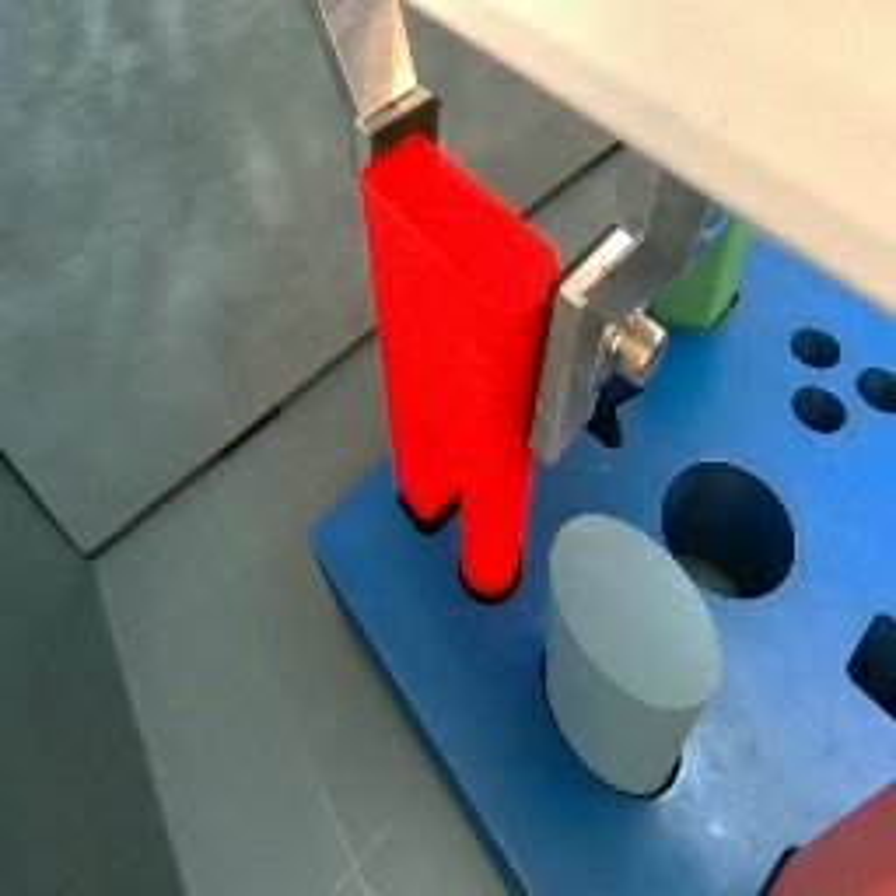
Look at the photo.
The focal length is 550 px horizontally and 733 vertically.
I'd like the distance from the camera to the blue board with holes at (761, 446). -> 20.4 centimeters
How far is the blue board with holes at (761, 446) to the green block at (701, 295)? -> 5.5 centimeters
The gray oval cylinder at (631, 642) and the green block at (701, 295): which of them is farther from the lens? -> the green block
